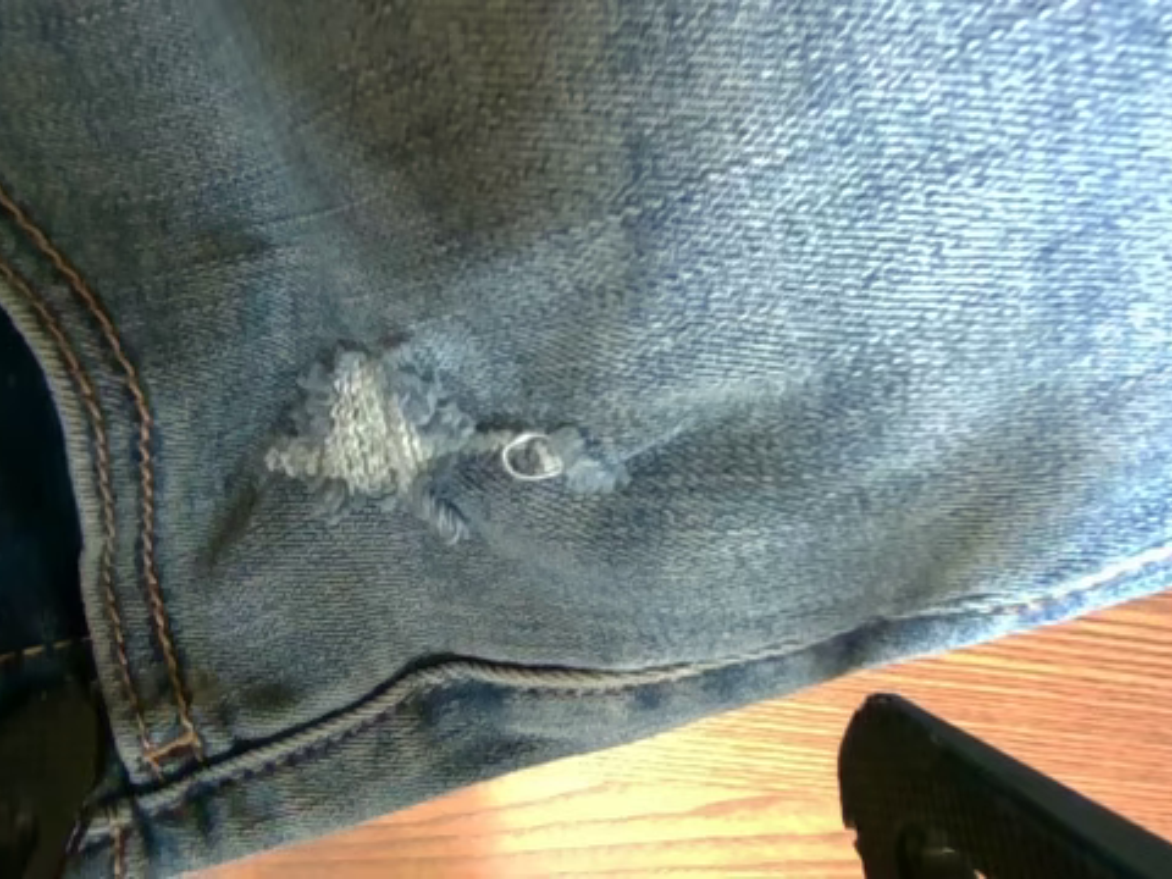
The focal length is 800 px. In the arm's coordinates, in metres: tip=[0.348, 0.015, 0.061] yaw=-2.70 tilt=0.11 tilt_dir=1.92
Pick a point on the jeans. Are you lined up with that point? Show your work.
Jeans: at (636, 345)
Spot straight below the gripper: (473, 439)
Gap right in the picture ≈ 0.028 m
Gap up in the picture ≈ 0.021 m
Picture right, in the arm's axes = (cos(yaw), sin(yaw)) = (cos(-2.70), sin(-2.70)) = (-0.904, -0.427)
Picture up, in the arm's axes = (-sin(yaw), cos(yaw)) = (0.427, -0.904)
Move = gap right · picture right + gap up · picture up = 0.028 · (-0.904, -0.427) + 0.021 · (0.427, -0.904) = (-0.016, -0.031) m
Target = tip + move = (0.348, 0.015) + (-0.016, -0.031) = (0.332, -0.016) m
Length of the move = √((-0.016)² + (-0.031)²) = 0.035 m
Lined up (within 0.02 m)? 0.035 ≥ 0.02, so no
